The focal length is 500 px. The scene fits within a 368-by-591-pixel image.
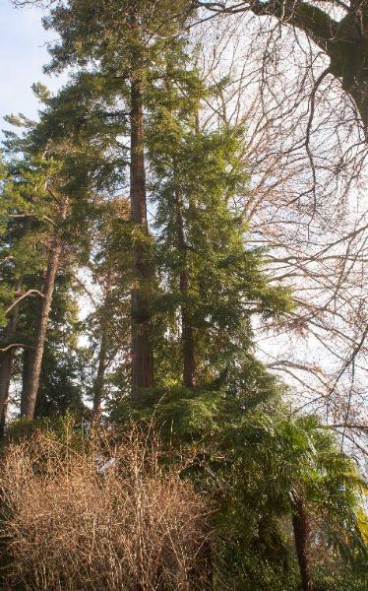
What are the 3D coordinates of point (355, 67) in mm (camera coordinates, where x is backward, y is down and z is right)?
(-4293, -1962, 1479)

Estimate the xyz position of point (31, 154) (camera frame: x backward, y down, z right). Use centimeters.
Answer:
(-1986, -563, -606)

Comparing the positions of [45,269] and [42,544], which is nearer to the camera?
[42,544]

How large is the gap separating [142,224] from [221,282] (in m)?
2.42

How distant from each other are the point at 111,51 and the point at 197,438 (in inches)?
270

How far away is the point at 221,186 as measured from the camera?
35.0ft

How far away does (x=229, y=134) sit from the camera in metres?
10.6

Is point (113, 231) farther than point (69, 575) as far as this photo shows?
Yes

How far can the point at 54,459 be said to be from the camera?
798 centimetres

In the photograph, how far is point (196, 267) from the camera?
34.1ft

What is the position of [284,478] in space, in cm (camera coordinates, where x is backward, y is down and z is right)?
(-680, 249, 138)

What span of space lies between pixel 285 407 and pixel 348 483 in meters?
1.80

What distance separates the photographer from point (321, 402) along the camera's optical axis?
359 cm

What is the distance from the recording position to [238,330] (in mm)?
9281

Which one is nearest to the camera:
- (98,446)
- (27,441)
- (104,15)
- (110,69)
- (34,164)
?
(104,15)

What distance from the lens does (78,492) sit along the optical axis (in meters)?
6.06

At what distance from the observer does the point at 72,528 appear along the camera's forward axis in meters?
5.75

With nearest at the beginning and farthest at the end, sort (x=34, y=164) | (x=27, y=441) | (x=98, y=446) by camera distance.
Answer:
(x=98, y=446) → (x=27, y=441) → (x=34, y=164)

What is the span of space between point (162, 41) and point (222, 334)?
5238 mm

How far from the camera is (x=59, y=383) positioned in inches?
774

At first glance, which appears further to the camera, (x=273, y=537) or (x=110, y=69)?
(x=110, y=69)

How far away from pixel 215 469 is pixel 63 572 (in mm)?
2420

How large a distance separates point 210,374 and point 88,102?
23.0 ft
